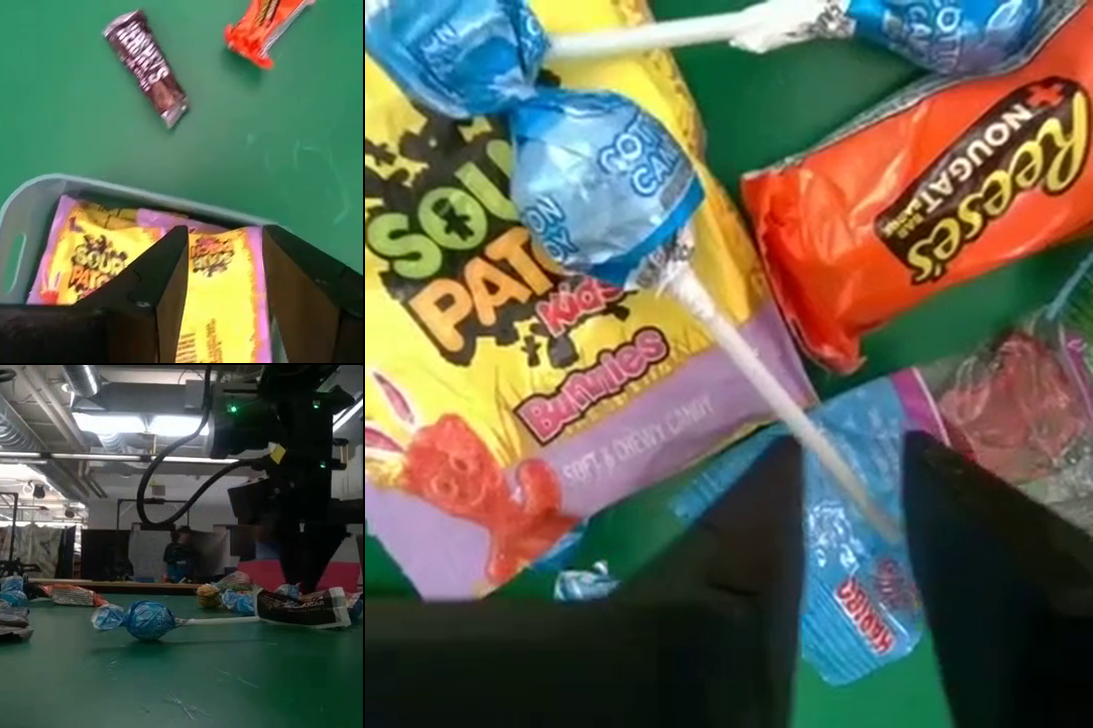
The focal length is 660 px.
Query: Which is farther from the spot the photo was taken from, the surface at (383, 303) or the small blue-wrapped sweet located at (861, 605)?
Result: The small blue-wrapped sweet located at (861, 605)
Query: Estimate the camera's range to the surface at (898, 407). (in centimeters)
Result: 11.5 cm
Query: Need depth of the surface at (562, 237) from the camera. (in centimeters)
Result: 8.1 cm
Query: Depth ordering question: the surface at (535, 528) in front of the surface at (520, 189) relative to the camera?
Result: No
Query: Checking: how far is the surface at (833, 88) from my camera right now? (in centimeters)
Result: 9.9 cm
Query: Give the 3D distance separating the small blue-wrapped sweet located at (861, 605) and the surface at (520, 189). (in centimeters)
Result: 10.1 cm
